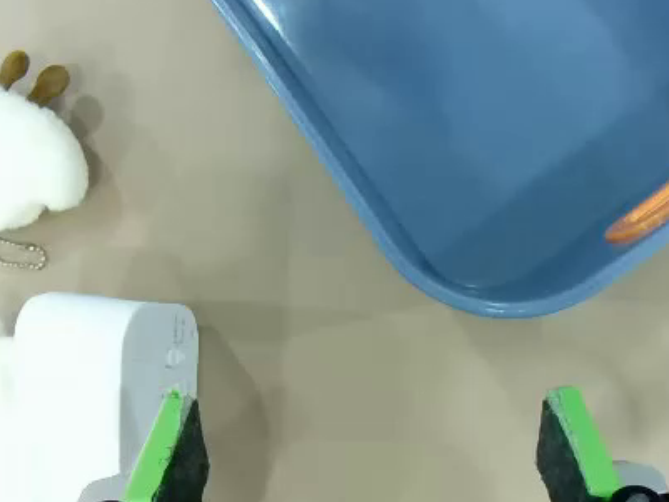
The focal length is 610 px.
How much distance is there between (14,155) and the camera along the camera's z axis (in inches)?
9.60

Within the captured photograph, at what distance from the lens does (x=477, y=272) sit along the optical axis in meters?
0.23

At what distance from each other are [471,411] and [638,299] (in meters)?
0.08

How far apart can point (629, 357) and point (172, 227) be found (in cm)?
20.5

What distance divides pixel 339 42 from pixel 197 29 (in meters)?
0.07

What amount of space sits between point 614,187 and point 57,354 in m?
0.22

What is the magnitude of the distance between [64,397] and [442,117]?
18.2 cm

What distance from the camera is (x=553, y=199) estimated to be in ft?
0.76

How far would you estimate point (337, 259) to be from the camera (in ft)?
0.82

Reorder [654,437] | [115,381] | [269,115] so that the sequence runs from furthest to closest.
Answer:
[269,115] → [654,437] → [115,381]

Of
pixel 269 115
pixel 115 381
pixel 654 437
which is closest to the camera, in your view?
pixel 115 381

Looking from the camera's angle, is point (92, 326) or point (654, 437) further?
point (654, 437)

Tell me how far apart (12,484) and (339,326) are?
16.1 centimetres

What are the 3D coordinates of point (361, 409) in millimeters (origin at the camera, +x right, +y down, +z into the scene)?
(11, 65, 243)

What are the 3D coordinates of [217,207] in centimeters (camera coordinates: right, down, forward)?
(-5.1, -1.9, 26.1)

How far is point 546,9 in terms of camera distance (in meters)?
0.24

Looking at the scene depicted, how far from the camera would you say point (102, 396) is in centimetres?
18.8

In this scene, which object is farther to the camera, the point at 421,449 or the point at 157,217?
the point at 157,217

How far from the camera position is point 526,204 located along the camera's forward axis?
23.4 cm

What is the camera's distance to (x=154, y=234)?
0.27 metres

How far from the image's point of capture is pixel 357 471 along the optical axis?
24.0 centimetres

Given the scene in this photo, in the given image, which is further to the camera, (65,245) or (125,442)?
(65,245)

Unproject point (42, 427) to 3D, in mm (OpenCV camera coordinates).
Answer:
(-103, 63, 190)
